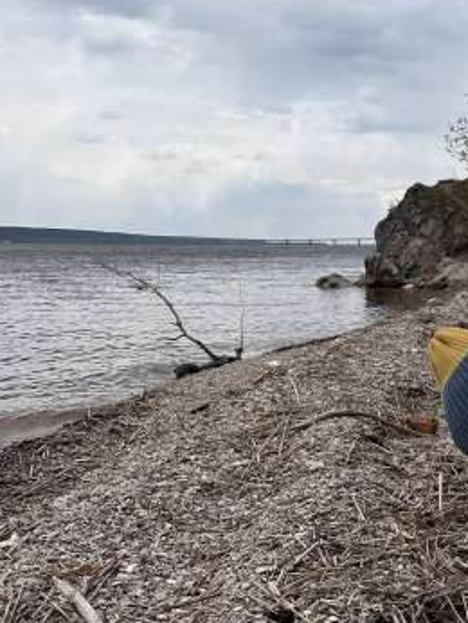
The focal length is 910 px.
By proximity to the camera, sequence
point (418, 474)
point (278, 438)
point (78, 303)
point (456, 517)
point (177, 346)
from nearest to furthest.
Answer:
1. point (456, 517)
2. point (418, 474)
3. point (278, 438)
4. point (177, 346)
5. point (78, 303)

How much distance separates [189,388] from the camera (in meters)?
16.0

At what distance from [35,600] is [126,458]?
5090 millimetres

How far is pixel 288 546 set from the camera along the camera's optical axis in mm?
5352

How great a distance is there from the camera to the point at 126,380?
19.5 meters

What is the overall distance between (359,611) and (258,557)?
1.04m

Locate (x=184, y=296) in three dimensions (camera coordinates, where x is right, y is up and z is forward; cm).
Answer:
(-243, 66, 4754)

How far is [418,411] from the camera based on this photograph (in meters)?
9.70

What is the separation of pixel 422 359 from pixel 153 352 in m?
11.3

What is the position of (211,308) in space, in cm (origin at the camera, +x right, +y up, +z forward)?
(-90, 4, 3916)

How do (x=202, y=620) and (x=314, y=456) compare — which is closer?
(x=202, y=620)

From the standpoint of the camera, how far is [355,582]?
15.5 feet

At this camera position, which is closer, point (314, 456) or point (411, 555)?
point (411, 555)

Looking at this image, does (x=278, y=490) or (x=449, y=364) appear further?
(x=278, y=490)

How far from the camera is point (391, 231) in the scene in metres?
42.4

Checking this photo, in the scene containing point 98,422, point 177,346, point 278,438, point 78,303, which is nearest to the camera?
point 278,438

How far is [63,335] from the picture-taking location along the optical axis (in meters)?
28.5

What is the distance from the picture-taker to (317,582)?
15.7 feet

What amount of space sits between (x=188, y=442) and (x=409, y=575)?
16.3 ft

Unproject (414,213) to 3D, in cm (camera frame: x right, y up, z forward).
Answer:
(809, 434, 4099)

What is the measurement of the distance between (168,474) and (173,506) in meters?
0.97

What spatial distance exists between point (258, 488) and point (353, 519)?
5.31 ft

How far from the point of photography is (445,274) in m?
36.2
